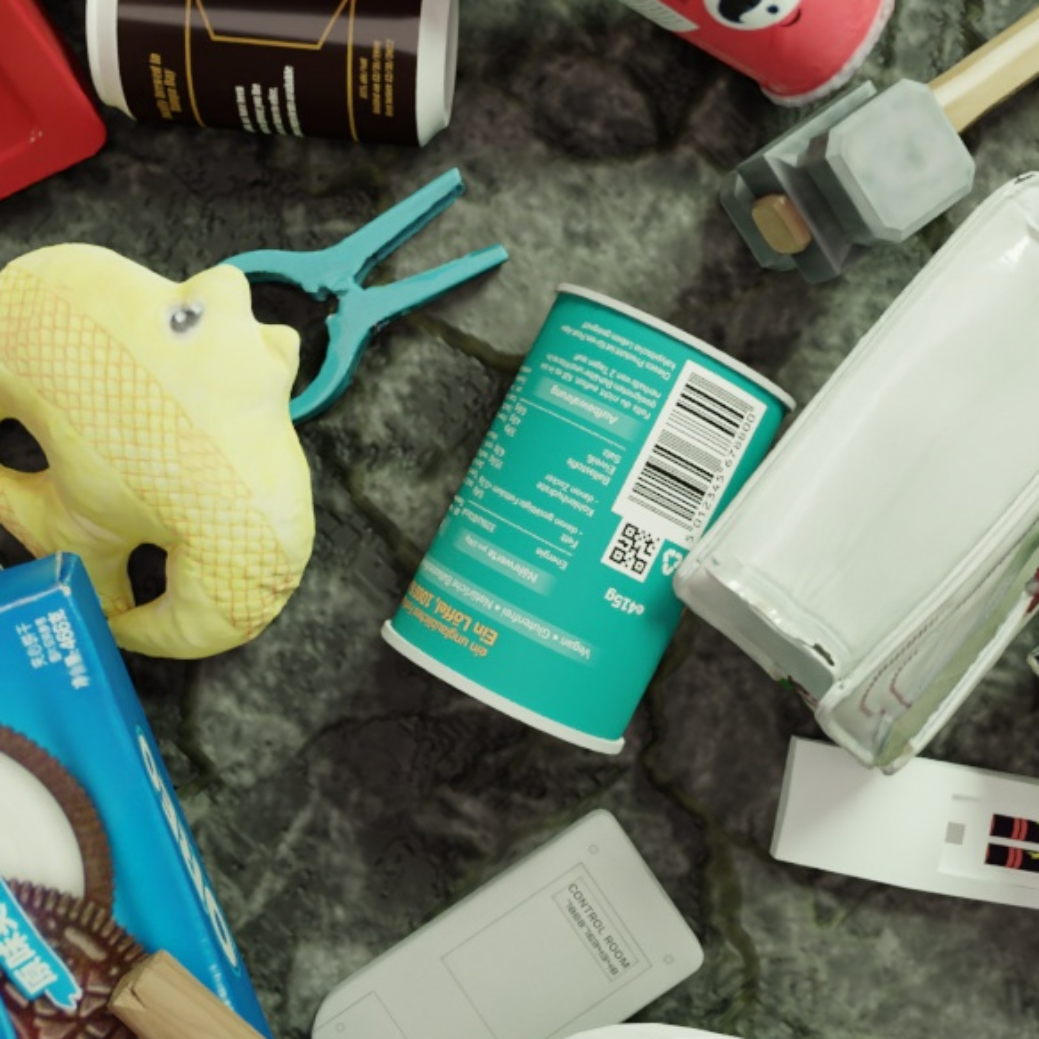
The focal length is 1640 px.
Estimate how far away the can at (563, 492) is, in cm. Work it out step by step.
Edge pixels: (679, 328), (485, 705)
Physical size: about 15.8 cm
Size in pixels = sqrt((679 - 485)^2 + (705 - 328)^2) = 424 px
Depth = focal length * physical size / size in pixels = 1640 * 15.8 / 424 = 61.1 cm
